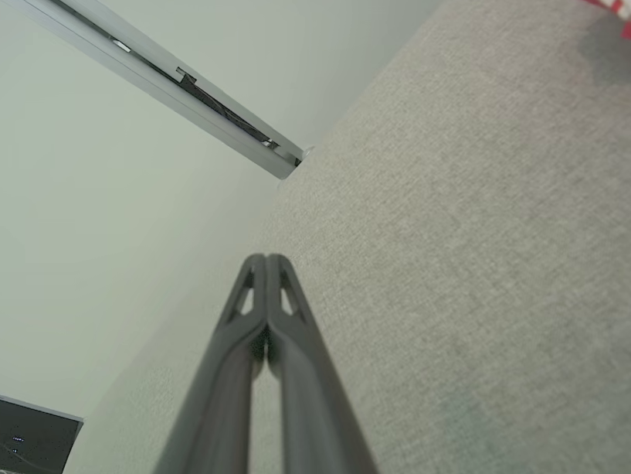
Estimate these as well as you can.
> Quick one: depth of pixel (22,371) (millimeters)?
around 859 millimeters
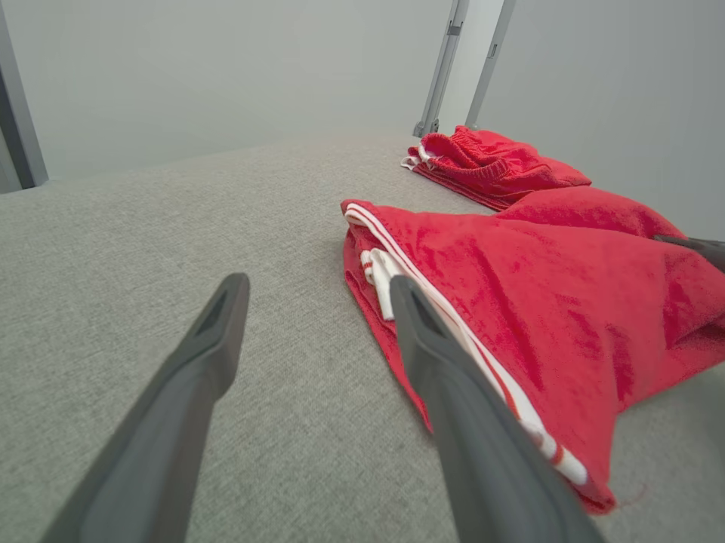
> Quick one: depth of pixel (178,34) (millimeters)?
around 530 millimeters
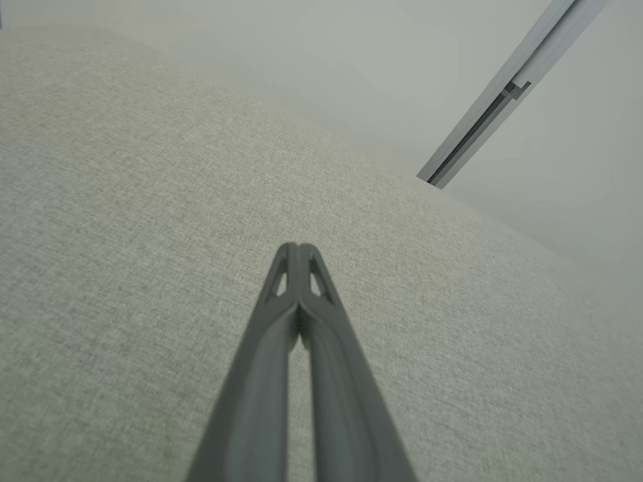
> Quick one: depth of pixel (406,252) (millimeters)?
around 263 millimeters
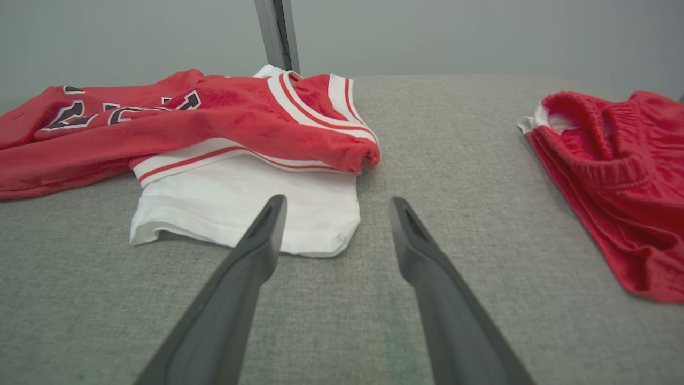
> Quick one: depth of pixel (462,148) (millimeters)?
around 196 millimeters
